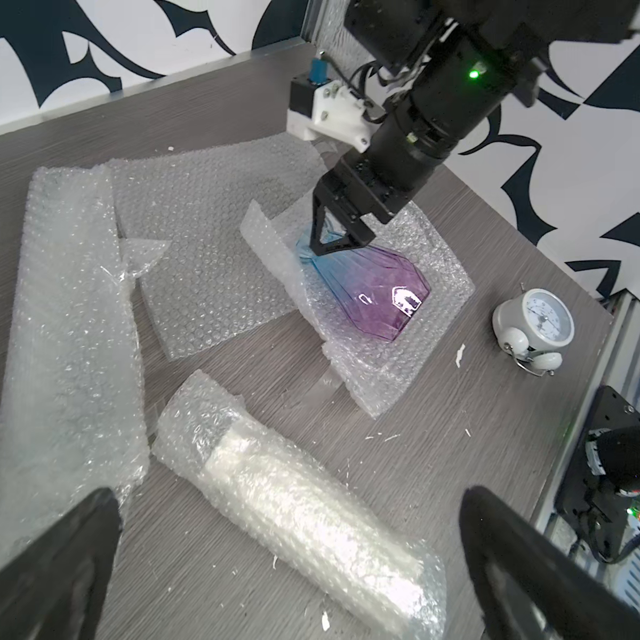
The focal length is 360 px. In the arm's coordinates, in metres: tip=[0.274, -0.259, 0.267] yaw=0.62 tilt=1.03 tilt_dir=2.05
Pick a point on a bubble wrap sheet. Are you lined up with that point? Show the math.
Bubble wrap sheet: pixel (265, 483)
Where the gripper would land if lowered straight down: (214, 529)
Gap right in the image ≈ 0.031 m
Gap up in the image ≈ 0.028 m
Image right, in the arm's axes = (cos(yaw), sin(yaw)) = (cos(0.62), sin(0.62)) = (0.814, 0.581)
Image up, in the arm's axes = (-sin(yaw), cos(yaw)) = (-0.581, 0.814)
Move = gap right · image right + gap up · image up = 0.031 · (0.814, 0.581) + 0.028 · (-0.581, 0.814) = (0.009, 0.041) m
Goal = tip + move = (0.274, -0.259) + (0.009, 0.041) = (0.283, -0.218) m
Length of the move = √(0.009² + 0.041²) = 0.042 m
Lined up (within 0.02 m)? 0.042 ≥ 0.02, so no
